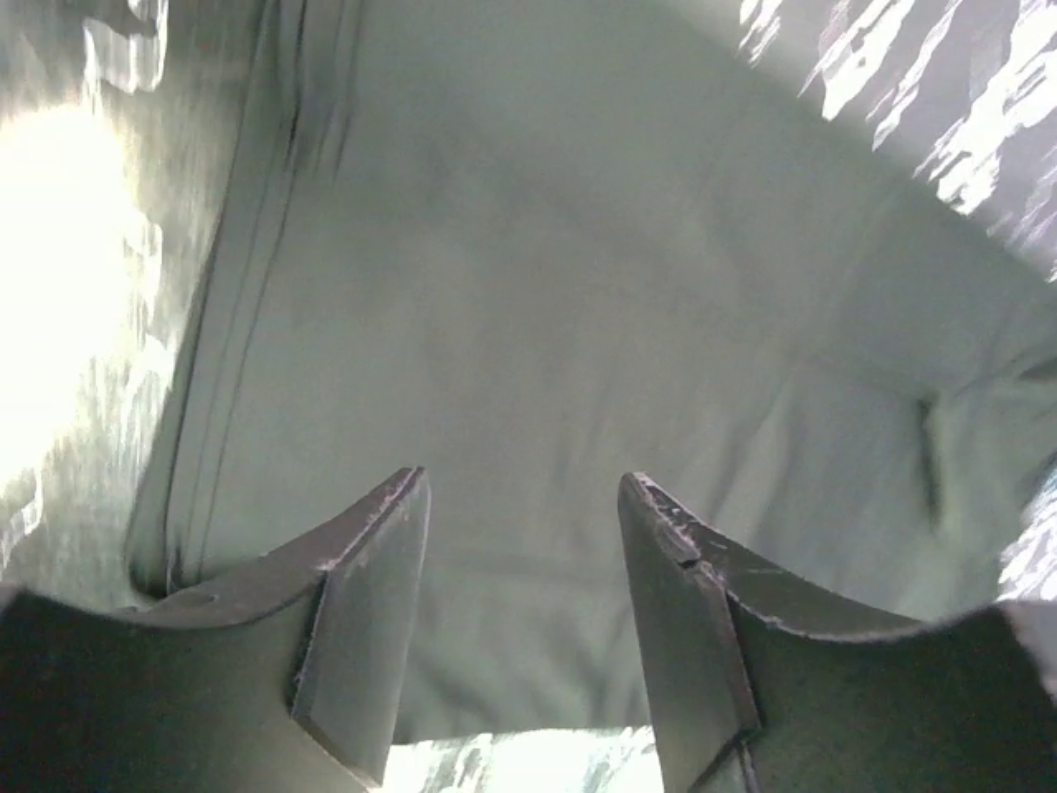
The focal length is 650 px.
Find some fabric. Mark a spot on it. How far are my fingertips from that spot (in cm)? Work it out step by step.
Where the fingertips would meet: pixel (522, 486), depth: about 14.9 cm
Fabric: pixel (537, 255), depth: about 25.3 cm
Ahead = object depth - fingertip depth = 25.3 - 14.9 = 10.4 cm
Right of the fingertips: about 0.5 cm
Down from the fingertips: about -7.7 cm
Distance = sqrt(ahead^2 + right^2 + down^2) = sqrt(10.4^2 + 0.5^2 + (-7.7)^2) = 12.9 cm
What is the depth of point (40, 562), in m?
0.217
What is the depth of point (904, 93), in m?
0.300
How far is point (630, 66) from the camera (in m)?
0.240
